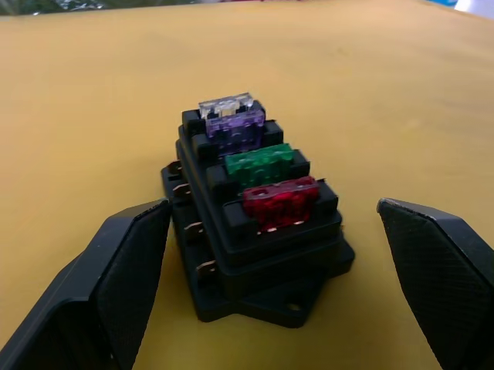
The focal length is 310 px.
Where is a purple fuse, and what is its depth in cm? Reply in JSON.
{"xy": [235, 128], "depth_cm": 10.6}
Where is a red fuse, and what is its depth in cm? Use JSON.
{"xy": [279, 202], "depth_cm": 8.4}
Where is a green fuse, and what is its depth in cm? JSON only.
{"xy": [259, 164], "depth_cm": 9.1}
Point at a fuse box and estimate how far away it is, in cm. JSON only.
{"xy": [255, 232], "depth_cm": 8.5}
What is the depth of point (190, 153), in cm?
10.8
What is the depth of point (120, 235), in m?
0.073
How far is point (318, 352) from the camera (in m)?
0.085
